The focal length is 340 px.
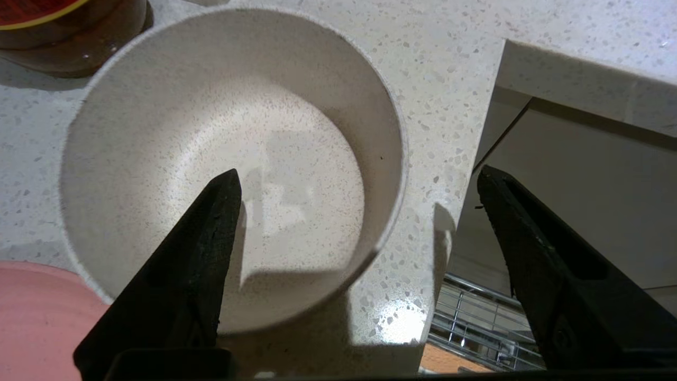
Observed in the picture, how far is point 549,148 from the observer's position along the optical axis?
0.310m

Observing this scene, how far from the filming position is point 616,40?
0.200 metres

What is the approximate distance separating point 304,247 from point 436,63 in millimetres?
131

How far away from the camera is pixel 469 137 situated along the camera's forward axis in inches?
7.20

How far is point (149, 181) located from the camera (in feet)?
0.538

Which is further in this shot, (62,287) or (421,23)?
(421,23)

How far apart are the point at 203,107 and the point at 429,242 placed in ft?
0.435

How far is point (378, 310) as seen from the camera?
0.502ft

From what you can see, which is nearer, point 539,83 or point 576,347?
point 576,347

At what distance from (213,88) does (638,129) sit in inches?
11.84

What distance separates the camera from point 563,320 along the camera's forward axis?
0.078 metres

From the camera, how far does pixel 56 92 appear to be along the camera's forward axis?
0.197 meters

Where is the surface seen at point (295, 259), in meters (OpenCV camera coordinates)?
(-0.020, 0.030, 0.158)

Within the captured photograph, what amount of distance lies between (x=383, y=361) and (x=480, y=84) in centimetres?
15.5

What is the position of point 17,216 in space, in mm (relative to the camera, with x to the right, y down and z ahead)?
(-161, 11, 170)

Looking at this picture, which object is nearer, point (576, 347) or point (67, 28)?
point (576, 347)

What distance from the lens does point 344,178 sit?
0.172m
